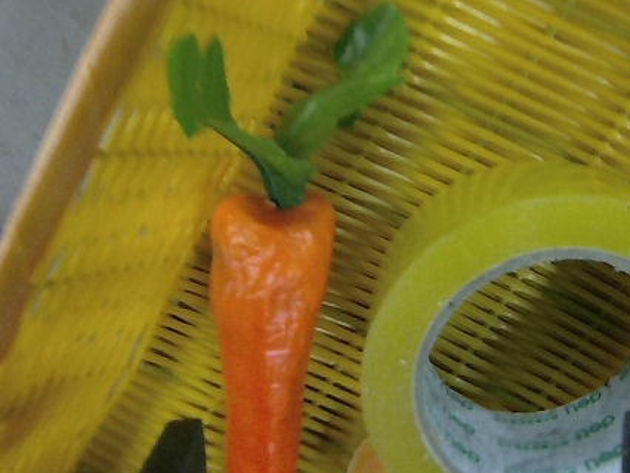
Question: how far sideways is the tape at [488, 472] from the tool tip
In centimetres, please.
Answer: Right: 2.6 cm

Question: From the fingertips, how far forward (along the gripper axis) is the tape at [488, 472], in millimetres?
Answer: ~39 mm

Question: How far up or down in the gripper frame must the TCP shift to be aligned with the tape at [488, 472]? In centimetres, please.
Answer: Down: 3.0 cm

